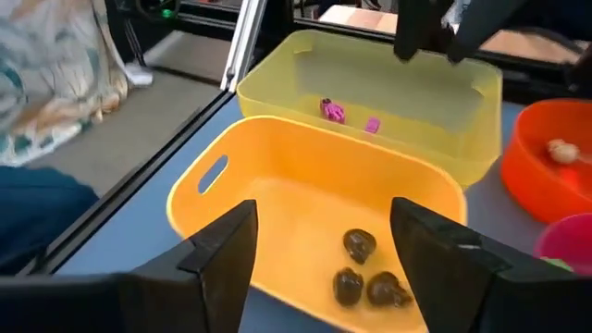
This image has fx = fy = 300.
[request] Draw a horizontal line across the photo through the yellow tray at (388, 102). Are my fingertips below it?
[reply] yes
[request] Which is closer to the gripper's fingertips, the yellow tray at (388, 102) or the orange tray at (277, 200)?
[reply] the orange tray
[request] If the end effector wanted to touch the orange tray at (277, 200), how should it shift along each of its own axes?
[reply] left 0.024 m, down 0.052 m, forward 0.114 m
